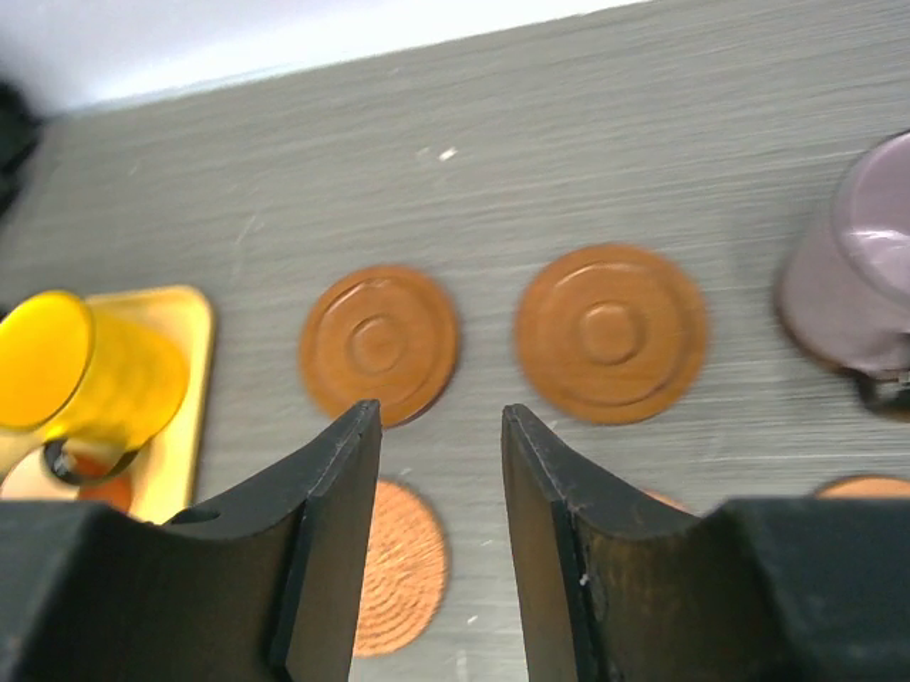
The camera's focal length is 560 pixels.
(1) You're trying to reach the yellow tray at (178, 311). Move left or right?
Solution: Left.
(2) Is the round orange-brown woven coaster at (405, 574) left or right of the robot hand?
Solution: Left.
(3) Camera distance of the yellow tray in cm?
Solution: 41.6 cm.
